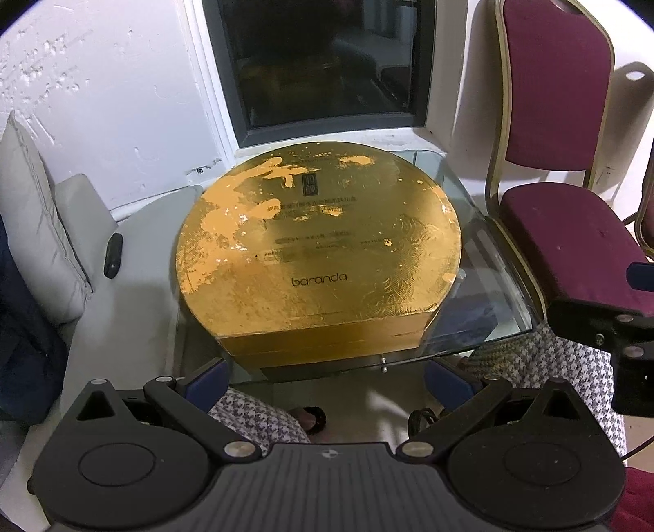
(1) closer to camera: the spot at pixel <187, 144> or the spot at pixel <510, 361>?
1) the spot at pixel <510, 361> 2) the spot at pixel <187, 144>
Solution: 1)
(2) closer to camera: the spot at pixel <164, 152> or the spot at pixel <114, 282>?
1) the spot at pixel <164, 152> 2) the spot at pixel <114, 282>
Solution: 2)
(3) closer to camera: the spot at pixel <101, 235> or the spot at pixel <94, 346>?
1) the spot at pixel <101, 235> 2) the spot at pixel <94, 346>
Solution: 2)
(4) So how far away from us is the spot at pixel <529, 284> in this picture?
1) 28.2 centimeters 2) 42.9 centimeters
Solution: 2)
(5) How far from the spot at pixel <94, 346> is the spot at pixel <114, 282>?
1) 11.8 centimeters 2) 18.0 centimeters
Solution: 1)
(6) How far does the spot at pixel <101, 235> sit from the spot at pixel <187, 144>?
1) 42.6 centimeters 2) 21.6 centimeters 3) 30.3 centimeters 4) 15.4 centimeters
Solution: 3)
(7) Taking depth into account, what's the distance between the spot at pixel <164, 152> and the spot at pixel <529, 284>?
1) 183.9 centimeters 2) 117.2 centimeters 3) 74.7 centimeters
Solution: 3)
